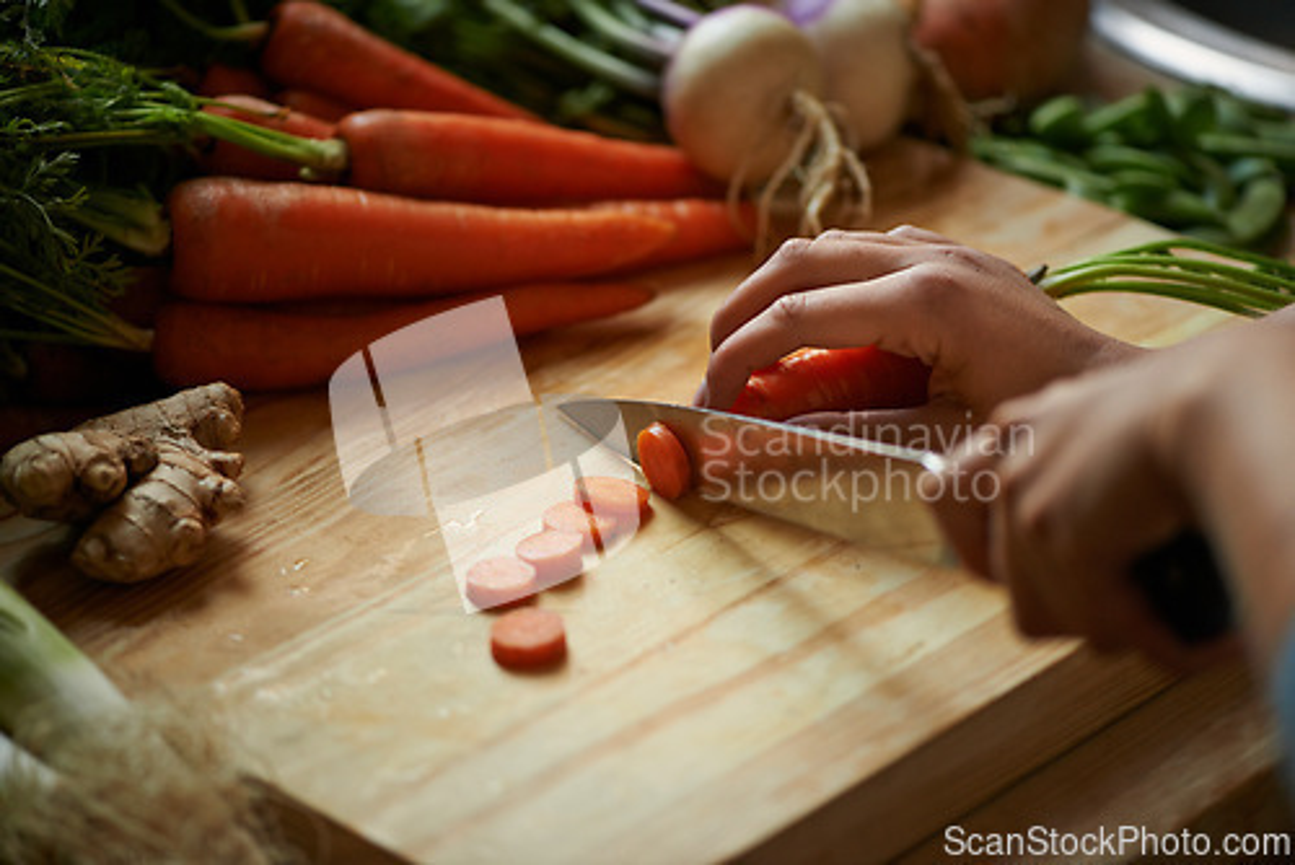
Looking at the carrot at (382,244), how wide is it?
Options: 8.6 cm | 4.4 cm | 6.1 cm | 3.1 cm
Answer: 4.4 cm
Which is physically bigger? the carrot slice at (664,462) or the carrot at (382,244)
Options: the carrot slice | the carrot
Answer: the carrot
How far back from the lens is the carrot at (382,244)?
Options: 85.2 cm | 129.0 cm
Answer: 85.2 cm
What is the distance between the knife at (868,495) and the carrot slice at (664,462), measured point to point?
Options: 8.9 cm | 17.9 cm
Answer: 8.9 cm
From where this photo was taken, how far away is the knife?
Options: 68.7 cm | 27.5 cm | 43.5 cm
Answer: 68.7 cm
